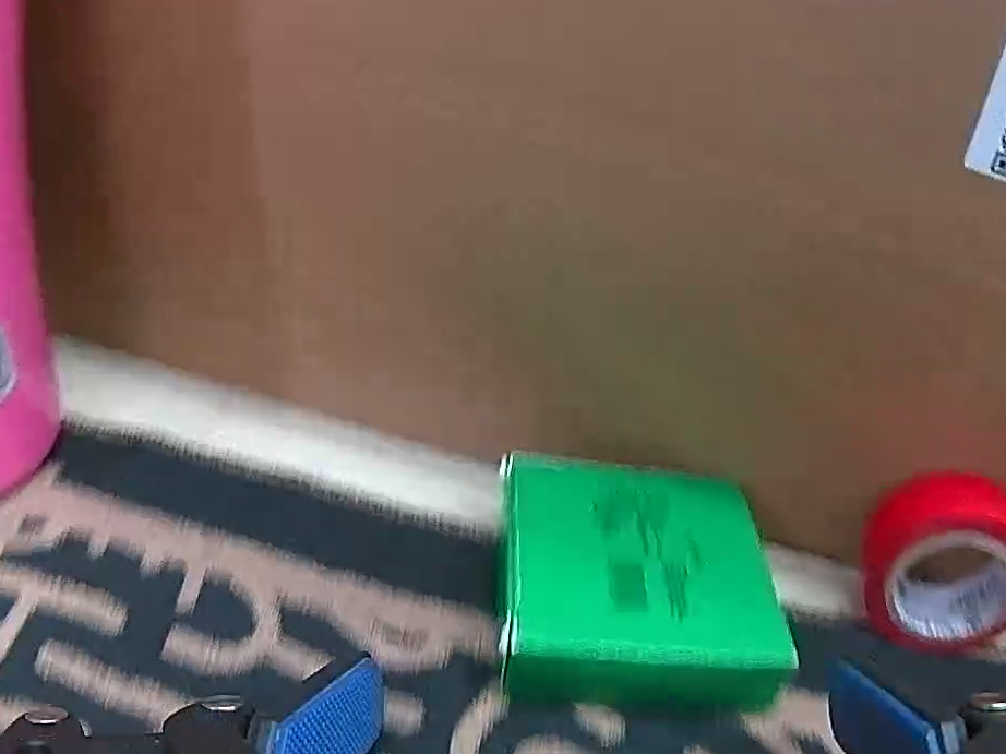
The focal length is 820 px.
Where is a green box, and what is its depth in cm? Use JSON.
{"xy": [638, 584], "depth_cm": 17.1}
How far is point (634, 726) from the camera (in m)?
0.164
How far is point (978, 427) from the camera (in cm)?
18.1
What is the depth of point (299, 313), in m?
0.193
